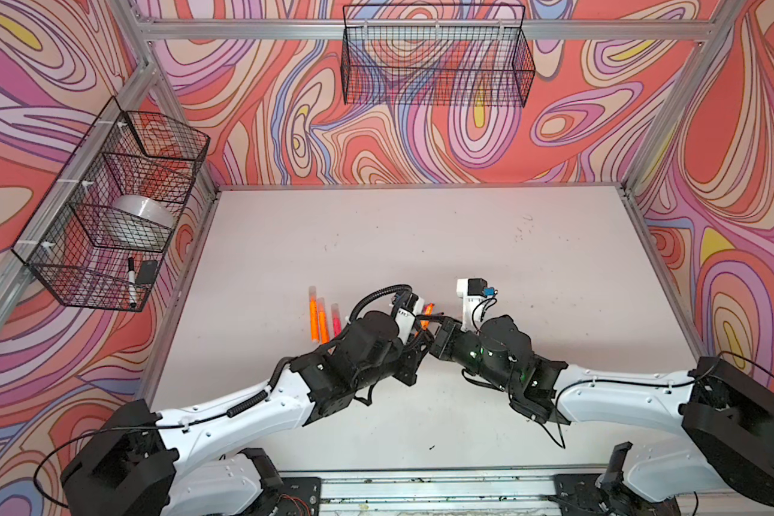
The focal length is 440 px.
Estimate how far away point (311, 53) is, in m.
0.989
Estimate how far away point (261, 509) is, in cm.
64.5
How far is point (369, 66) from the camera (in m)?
1.025
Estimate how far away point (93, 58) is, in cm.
80.2
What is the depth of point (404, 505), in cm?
75.3
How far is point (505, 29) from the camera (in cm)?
90.9
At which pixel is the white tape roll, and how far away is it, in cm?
(144, 212), 74.3 cm
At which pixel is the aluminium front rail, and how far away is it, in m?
(472, 498), 0.759 m
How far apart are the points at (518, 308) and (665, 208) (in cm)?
50.0
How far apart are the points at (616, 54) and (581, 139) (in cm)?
23.8
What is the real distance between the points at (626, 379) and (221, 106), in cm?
102.3
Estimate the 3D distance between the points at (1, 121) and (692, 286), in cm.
134.2
